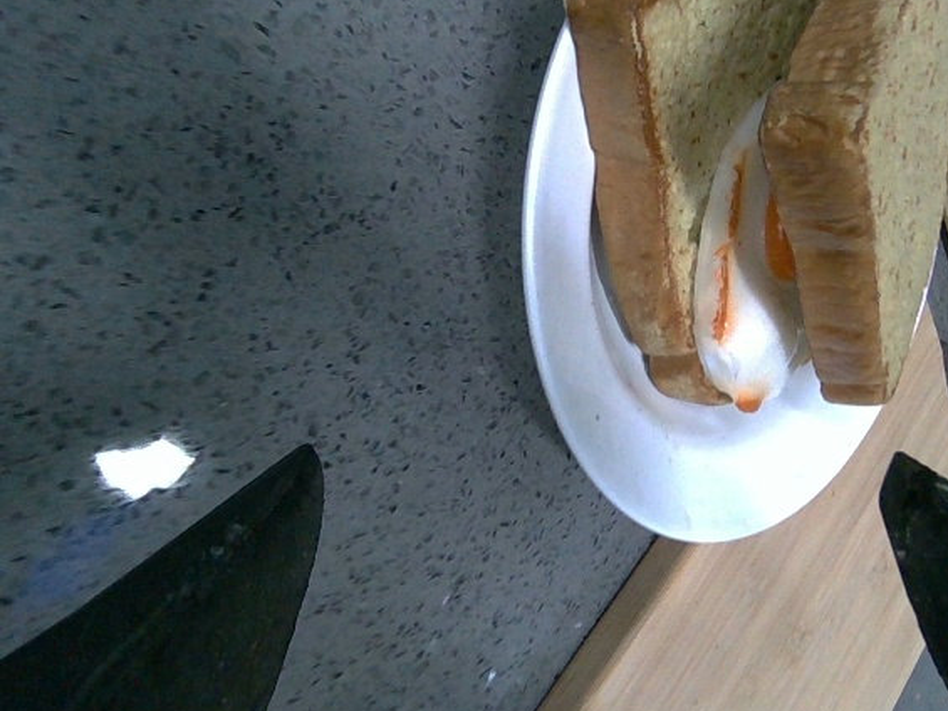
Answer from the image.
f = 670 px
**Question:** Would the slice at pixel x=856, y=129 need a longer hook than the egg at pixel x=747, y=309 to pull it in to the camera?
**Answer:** No

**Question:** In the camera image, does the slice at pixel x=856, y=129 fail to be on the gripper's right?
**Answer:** No

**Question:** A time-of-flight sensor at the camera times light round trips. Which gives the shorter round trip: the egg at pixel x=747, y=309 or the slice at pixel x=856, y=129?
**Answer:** The slice

